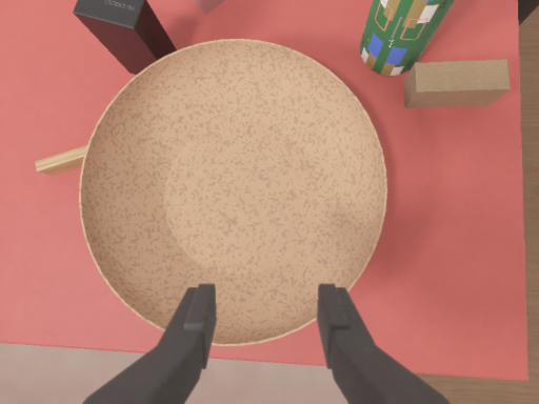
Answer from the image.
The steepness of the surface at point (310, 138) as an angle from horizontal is 31°.
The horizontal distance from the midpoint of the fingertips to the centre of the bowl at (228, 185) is 3 in.
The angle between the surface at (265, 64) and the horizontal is 61°.
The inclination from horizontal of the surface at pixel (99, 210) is 67°.
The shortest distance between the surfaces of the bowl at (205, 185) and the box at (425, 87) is 2 in.
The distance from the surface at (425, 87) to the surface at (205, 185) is 8 in.
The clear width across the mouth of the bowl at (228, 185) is 9 in.
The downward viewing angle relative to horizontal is 82°.
